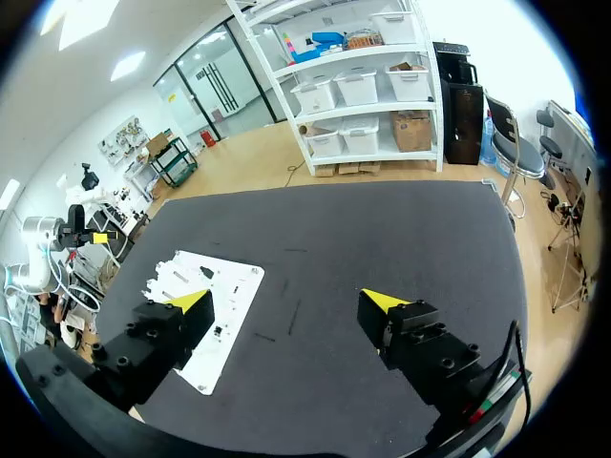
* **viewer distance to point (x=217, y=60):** 228 centimeters
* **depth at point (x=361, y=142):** 132 centimeters
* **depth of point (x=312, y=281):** 31 centimeters
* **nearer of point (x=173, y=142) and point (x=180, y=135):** point (x=173, y=142)
